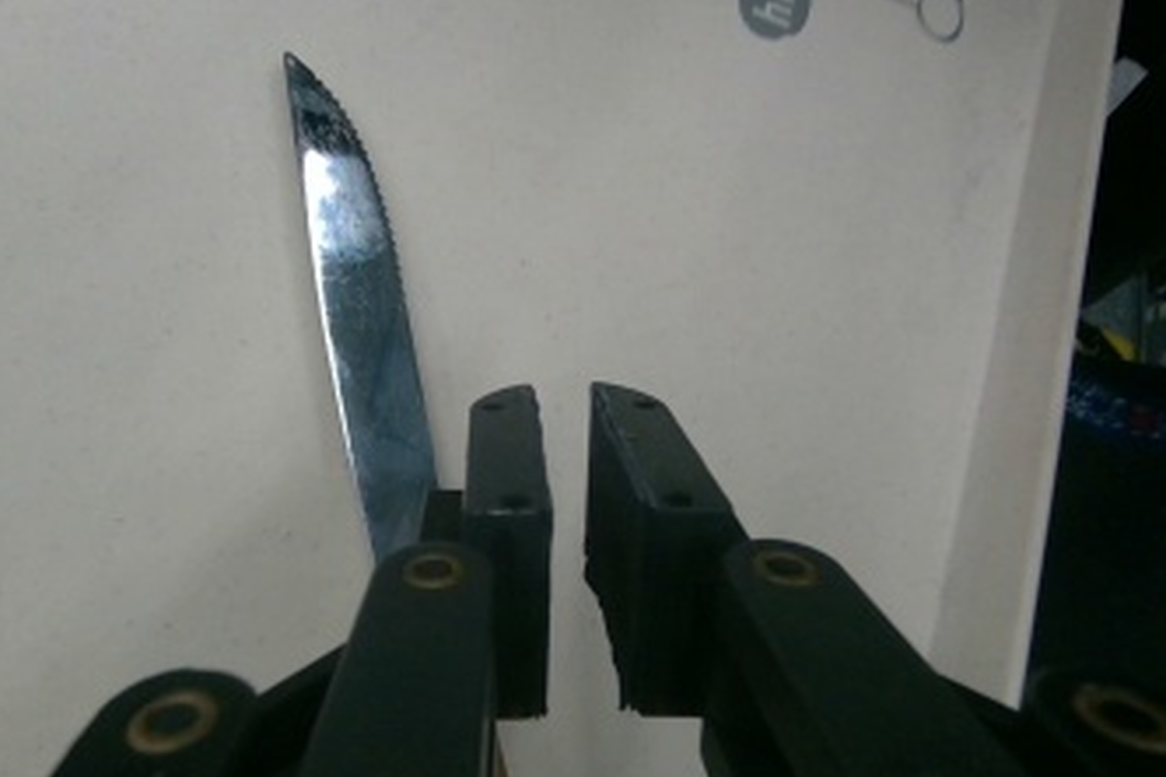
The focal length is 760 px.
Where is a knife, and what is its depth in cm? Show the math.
Position in the image: (355, 253)
Endpoints: (322, 308), (401, 293)
Size in the image = √((401 - 322)² + (308 - 293)²) = 80 px
True size ≈ 1.5 cm
Distance from the camera = focal length × true size / size in the image = 760 × 1.5 / 80 = 14.2 cm
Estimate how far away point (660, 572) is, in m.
0.07
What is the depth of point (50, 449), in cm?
12.1
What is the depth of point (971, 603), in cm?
14.5
